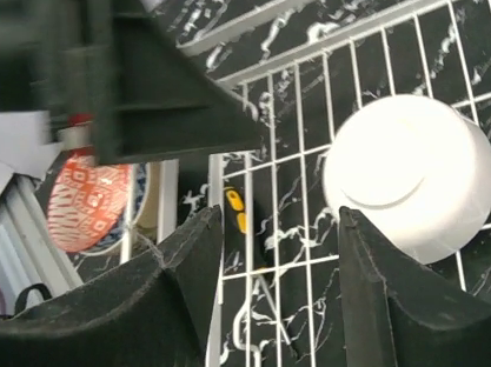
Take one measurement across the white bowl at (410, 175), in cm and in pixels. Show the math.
Real span: about 10.5 cm
Edges: (338, 129), (490, 214)
Span in pixels = sqrt((490 - 338)^2 + (214 - 129)^2) = 174 px
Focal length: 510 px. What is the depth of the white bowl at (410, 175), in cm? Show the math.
Depth = focal length * real span / span in pixels = 510 * 10.5 / 174 = 30.8 cm
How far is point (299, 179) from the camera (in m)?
0.45
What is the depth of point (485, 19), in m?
0.40
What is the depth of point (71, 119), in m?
0.22
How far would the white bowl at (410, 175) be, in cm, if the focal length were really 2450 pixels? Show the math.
Depth = focal length * real span / span in pixels = 2450 * 10.5 / 174 = 147.8 cm
